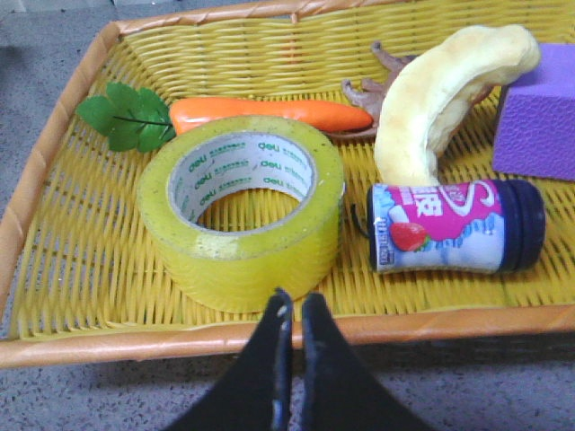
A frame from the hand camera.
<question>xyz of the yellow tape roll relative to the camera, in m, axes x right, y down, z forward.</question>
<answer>(-0.029, 0.031, 0.207)</answer>
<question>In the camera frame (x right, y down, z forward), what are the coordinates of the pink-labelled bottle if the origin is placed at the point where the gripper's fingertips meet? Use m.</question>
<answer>(0.090, -0.023, 0.093)</answer>
